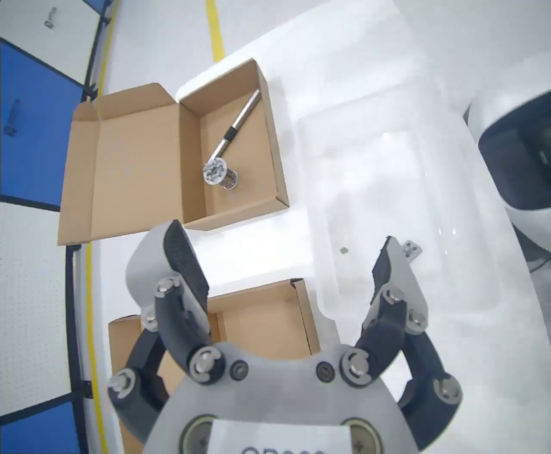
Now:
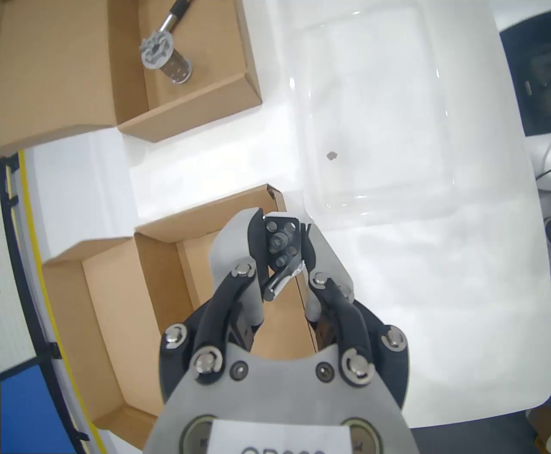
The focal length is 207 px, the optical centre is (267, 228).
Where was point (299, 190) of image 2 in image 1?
[317, 277]
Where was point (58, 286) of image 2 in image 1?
[121, 338]
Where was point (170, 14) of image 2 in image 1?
[224, 139]
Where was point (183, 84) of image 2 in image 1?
[231, 189]
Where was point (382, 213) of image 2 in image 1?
hidden
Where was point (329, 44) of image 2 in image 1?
[340, 165]
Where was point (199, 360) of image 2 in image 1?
on the gripper
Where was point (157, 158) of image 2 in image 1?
[208, 242]
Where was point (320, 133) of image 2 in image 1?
[333, 232]
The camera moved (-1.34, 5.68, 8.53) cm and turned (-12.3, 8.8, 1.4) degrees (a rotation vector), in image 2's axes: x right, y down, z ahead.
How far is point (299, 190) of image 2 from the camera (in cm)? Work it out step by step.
In image 1: (317, 277)
Lens distortion: small
Corrected for the turn = (317, 277) rotated by (12.3, -8.8, -1.4) degrees = (284, 230)
Disparity in y = 230 − 190 = 40 px
Pixels from centre = 230 − 228 = 2 px
Depth = (focal length × move down − pixels from centre × move ahead) / disparity = (207 × 5.68 − 2 × 8.53) / 40 = (1175.76 − 17.06) / 40 = 1158.7 / 40 = 29.0 cm
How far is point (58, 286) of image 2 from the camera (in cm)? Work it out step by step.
In image 1: (121, 338)
Lens distortion: too large to triangulate
Estimated depth ≈ 33.8 cm
